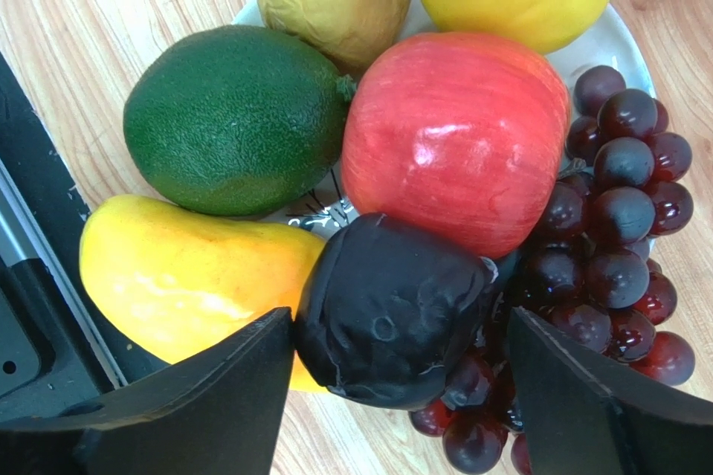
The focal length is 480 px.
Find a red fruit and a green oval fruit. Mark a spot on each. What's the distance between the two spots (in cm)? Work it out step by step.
Red fruit: pixel (457, 134), depth ~ 13.6 cm
Green oval fruit: pixel (234, 117), depth ~ 15.1 cm
Gap in the image plane ~ 6.9 cm
Depth gap = 15.1 - 13.6 = 1.5 cm
Straight-line distance = sqrt(gap in the image plane**2 + depth gap**2) = sqrt(6.9**2 + 1.5**2) = 7.1 cm
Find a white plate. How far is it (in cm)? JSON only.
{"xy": [618, 50], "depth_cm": 20.8}
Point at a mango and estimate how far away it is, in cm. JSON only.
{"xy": [188, 285], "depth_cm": 16.0}
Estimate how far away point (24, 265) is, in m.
0.226
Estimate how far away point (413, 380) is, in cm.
12.9
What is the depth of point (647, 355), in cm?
17.3
